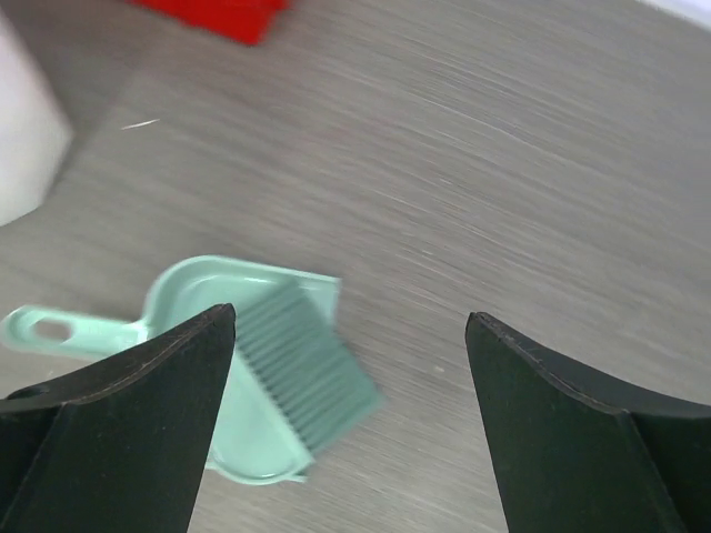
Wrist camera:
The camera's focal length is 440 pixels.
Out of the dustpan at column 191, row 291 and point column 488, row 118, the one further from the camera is point column 488, row 118.
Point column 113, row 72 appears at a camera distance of thirty-six centimetres.
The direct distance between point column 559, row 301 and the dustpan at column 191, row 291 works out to twenty-eight centimetres.
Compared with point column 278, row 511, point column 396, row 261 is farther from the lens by five centimetres.
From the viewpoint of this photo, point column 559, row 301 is thirty-four centimetres away.
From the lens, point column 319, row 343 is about thirty-two centimetres away.
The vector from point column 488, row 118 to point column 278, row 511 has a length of thirty-five centimetres.
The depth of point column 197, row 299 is thirty-two centimetres.
